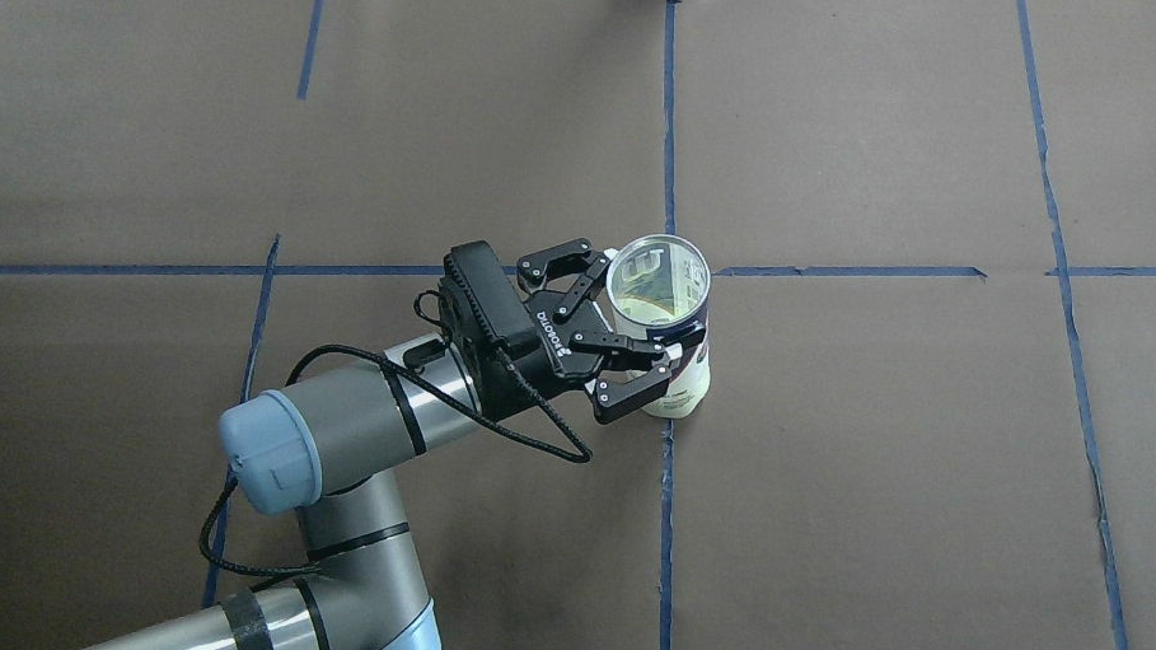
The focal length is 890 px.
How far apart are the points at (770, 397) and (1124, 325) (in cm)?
36.2
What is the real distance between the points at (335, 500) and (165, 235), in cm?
44.3
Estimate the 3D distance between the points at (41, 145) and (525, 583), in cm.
70.3
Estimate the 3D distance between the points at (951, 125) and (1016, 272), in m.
0.187
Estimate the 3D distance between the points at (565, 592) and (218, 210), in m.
0.541
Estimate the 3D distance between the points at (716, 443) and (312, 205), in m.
0.491
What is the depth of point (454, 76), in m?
0.979
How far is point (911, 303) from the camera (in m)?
0.890
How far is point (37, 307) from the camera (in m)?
0.875
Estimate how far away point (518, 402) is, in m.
0.619
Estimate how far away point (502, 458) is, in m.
0.825
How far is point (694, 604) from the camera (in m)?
0.783
